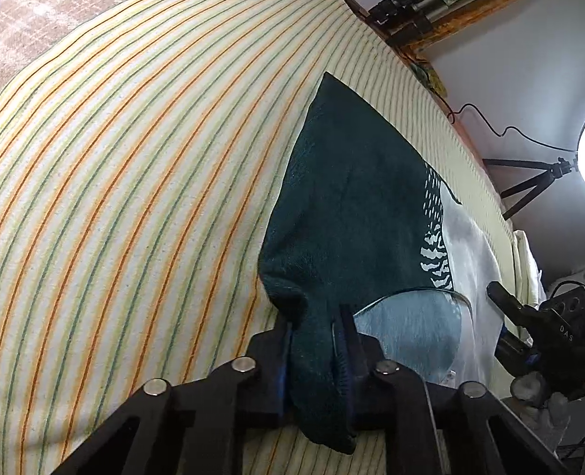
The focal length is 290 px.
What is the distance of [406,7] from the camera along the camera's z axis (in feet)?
0.937

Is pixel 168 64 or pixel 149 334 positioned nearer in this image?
pixel 149 334

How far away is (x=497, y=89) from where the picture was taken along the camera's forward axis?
36.7 centimetres

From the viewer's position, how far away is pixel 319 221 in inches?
5.85

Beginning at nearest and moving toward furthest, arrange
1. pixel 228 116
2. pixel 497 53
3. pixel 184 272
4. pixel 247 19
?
pixel 184 272 < pixel 228 116 < pixel 247 19 < pixel 497 53

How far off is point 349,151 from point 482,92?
1.390 ft

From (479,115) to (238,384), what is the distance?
0.588 meters

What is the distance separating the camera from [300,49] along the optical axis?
19.7 cm

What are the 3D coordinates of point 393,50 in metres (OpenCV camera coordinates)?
(0.148, -0.281, 0.346)

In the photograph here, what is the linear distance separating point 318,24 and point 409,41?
0.621 ft

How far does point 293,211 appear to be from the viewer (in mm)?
141

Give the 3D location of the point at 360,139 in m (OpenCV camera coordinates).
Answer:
(0.047, -0.069, 0.190)

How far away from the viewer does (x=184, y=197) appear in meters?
0.115

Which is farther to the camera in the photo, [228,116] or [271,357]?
[228,116]

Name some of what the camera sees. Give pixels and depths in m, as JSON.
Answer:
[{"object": "garment", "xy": [356, 228], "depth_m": 0.162}, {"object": "bed", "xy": [122, 192], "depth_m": 0.099}]

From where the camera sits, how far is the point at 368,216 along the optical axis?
0.561 feet

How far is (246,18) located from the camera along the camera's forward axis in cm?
16.9

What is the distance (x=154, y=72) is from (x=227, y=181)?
7.2 cm
